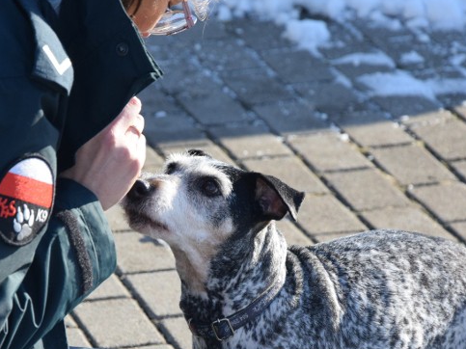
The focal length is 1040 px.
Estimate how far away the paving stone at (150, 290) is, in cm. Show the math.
Opposite edges: (127, 280), (179, 280)
Real size ~ 23.7 cm
Size in the image = 179 - 127 = 52 px
Depth = focal length * real size / size in the image = 1040 * 23.7 / 52 = 474.0 cm
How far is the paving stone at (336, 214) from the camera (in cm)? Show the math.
Opposite edges: (298, 224), (364, 224)
Real size ~ 33.5 cm
Size in the image = 364 - 298 = 66 px
Depth = focal length * real size / size in the image = 1040 * 33.5 / 66 = 527.9 cm
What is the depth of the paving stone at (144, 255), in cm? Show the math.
Opposite edges: (117, 257), (173, 257)
Real size ~ 27.0 cm
Size in the image = 173 - 117 = 56 px
Depth = focal length * real size / size in the image = 1040 * 27.0 / 56 = 501.4 cm
